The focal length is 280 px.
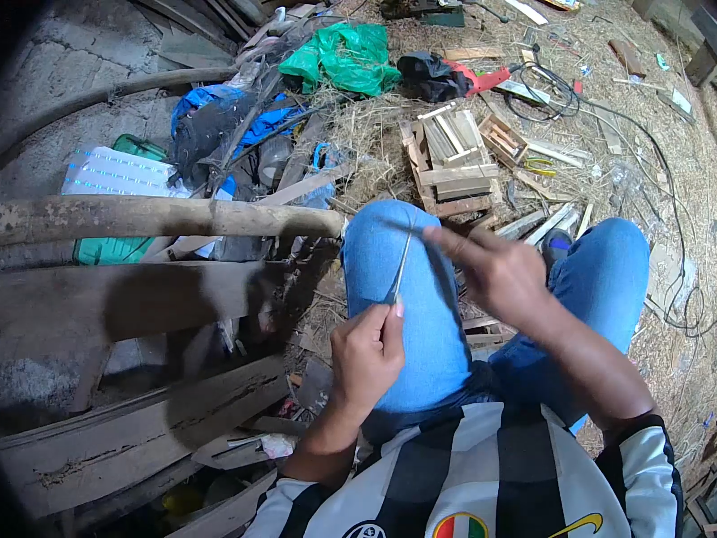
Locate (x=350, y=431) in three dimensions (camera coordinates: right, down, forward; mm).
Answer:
(-13, 199, 298)

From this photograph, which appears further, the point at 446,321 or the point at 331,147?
the point at 331,147

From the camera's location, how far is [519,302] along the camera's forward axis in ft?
0.811

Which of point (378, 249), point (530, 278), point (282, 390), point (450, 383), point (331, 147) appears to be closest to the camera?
point (530, 278)

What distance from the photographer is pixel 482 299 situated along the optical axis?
10.59 inches

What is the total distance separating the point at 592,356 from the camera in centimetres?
21.3

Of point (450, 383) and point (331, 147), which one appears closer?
point (450, 383)

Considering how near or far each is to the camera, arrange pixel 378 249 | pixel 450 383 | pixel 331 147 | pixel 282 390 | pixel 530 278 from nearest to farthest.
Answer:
pixel 530 278 < pixel 378 249 < pixel 450 383 < pixel 331 147 < pixel 282 390

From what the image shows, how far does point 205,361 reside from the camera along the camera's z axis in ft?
2.643

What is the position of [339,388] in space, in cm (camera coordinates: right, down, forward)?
(-2.4, 13.5, 29.4)

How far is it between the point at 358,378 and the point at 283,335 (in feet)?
2.430

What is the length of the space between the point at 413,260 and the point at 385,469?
25.6 cm

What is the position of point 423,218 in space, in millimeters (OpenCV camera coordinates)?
(79, -62, 328)

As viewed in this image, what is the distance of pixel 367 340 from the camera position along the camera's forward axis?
26.9 centimetres

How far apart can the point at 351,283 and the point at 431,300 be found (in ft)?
0.338

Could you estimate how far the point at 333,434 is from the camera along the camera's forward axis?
0.299 metres

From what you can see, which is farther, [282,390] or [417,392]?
[282,390]

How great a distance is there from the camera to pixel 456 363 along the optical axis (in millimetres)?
378

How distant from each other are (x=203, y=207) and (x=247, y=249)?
0.416m

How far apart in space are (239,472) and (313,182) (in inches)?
50.32

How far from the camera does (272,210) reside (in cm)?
63.2

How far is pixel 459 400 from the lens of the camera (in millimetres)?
391

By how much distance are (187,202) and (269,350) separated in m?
0.604
